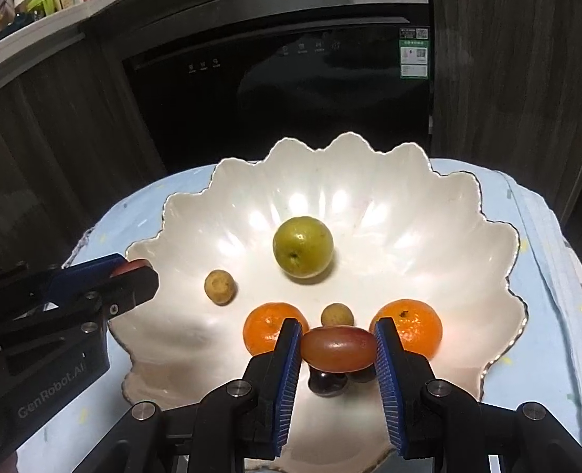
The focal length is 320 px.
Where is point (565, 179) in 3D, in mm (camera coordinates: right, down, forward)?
(524, -116, 449)

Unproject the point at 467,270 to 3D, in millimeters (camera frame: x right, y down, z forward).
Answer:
(123, 24, 201)

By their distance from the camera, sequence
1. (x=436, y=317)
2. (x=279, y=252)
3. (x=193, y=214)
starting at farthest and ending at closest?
(x=193, y=214)
(x=279, y=252)
(x=436, y=317)

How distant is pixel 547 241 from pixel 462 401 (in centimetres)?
25.3

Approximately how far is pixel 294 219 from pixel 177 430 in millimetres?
195

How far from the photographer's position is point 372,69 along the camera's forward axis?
1.467 ft

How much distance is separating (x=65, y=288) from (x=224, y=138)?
540 millimetres

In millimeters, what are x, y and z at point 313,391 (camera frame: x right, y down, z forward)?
(12, 98, 188)

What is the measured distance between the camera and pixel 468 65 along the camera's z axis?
388 millimetres

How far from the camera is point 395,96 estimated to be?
1.539 ft

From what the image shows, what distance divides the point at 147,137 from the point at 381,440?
0.736m

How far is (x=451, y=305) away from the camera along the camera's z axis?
7.89 inches

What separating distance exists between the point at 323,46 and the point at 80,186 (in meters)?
0.519

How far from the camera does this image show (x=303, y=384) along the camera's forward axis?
20.2cm

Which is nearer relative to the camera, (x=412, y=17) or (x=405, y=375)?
(x=405, y=375)

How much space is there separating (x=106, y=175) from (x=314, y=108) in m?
0.454

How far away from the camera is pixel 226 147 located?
645mm

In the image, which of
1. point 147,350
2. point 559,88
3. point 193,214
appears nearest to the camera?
point 147,350

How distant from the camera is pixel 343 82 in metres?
0.478

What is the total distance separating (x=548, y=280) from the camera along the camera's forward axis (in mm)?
201

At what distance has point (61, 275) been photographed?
13.9cm

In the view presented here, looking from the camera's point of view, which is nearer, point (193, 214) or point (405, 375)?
point (405, 375)
